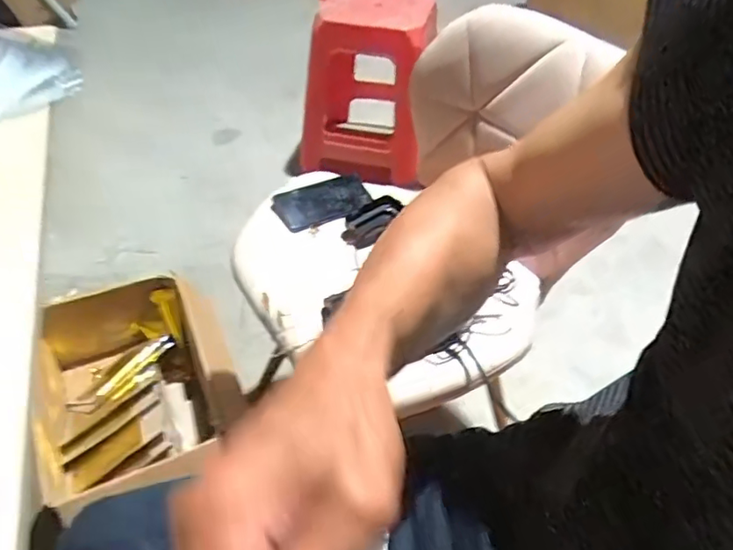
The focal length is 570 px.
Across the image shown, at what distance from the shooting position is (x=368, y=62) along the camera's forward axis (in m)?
1.736

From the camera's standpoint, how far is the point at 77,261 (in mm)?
1461

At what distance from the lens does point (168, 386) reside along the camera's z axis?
3.704 feet

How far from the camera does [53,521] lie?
0.827 m

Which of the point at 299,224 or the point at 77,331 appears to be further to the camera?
the point at 77,331

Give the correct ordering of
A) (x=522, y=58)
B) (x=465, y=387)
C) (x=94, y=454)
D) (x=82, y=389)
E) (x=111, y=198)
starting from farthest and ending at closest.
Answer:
(x=111, y=198)
(x=82, y=389)
(x=94, y=454)
(x=522, y=58)
(x=465, y=387)

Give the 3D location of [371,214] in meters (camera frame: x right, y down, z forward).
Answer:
(0.008, -0.096, 0.912)

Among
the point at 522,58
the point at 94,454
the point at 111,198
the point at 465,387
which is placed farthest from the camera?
the point at 111,198

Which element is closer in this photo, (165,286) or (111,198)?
(165,286)

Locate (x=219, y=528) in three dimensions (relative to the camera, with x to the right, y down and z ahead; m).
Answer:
(-0.047, 0.080, 0.179)

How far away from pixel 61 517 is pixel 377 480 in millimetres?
847

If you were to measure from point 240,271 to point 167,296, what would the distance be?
44.0 cm

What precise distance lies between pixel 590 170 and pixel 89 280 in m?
1.471

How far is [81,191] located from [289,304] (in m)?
0.893

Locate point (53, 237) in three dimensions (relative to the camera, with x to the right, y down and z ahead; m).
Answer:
(-0.778, -0.093, 1.386)

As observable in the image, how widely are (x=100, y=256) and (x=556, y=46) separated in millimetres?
1213

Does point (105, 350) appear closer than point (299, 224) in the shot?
No

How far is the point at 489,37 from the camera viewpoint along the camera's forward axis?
2.704 ft

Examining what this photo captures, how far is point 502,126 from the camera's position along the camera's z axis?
2.714ft

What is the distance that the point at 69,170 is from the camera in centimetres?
135.7

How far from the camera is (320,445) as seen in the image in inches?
8.03

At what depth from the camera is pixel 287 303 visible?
772mm

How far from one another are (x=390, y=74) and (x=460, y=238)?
5.477 ft
